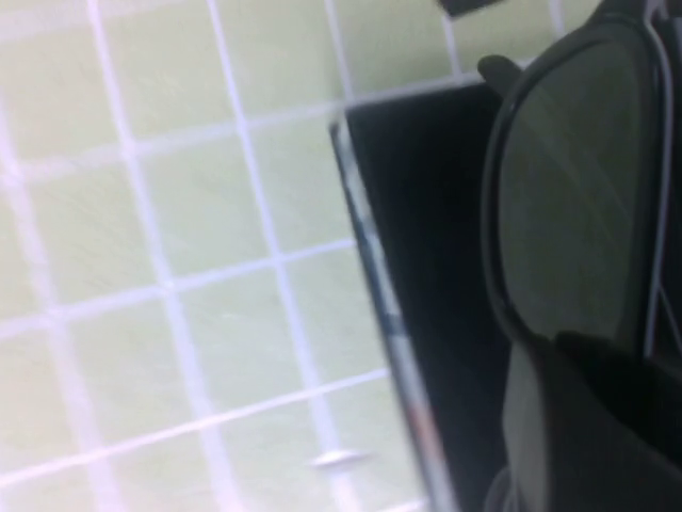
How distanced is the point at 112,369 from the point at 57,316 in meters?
0.028

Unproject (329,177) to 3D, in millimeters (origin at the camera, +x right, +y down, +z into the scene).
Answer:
(-3, -34, 238)

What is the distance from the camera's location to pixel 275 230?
235 mm

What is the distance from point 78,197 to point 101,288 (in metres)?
0.034

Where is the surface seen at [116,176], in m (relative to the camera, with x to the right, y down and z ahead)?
(-0.081, -0.034, 0.236)

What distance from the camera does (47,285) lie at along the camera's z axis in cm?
23.6

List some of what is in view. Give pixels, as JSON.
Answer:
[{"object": "black glasses", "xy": [575, 192]}]

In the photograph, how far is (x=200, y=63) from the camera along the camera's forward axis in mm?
244

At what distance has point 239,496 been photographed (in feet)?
0.776

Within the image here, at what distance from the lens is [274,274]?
23.4cm

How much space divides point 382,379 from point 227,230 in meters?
0.079

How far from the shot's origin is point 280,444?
0.237 meters

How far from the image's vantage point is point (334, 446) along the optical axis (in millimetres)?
238

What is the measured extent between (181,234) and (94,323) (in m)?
0.045

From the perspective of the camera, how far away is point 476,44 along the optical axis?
242mm
